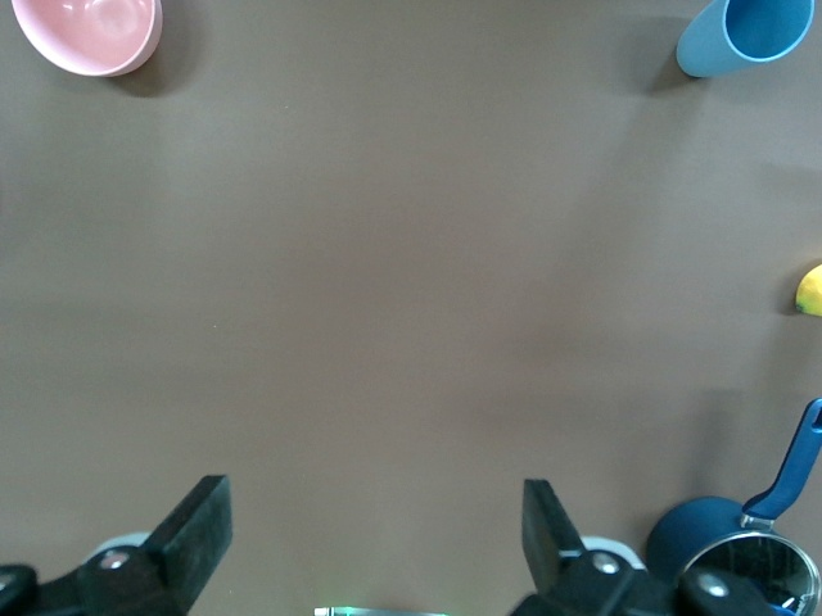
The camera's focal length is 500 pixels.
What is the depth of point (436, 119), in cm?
54.6
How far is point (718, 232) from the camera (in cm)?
57.2
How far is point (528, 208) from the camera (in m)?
0.57
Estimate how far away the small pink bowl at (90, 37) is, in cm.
47.3
